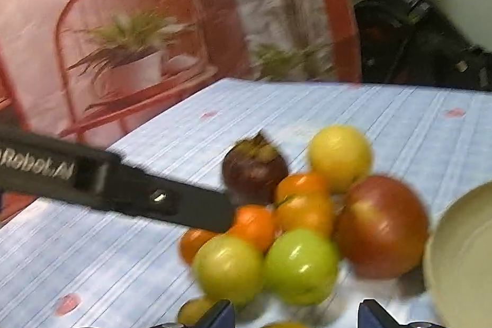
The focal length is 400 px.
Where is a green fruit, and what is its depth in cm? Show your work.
Position in the image: (301, 263)
Endpoints: (297, 304), (304, 229)
Size in pixels = sqrt((304 - 297)^2 + (304 - 229)^2) = 75 px
True size: about 4.7 cm
Depth = focal length * true size / size in pixels = 400 * 4.7 / 75 = 25.1 cm
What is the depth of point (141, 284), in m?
0.297
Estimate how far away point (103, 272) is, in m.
0.318
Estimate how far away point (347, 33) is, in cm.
122.7
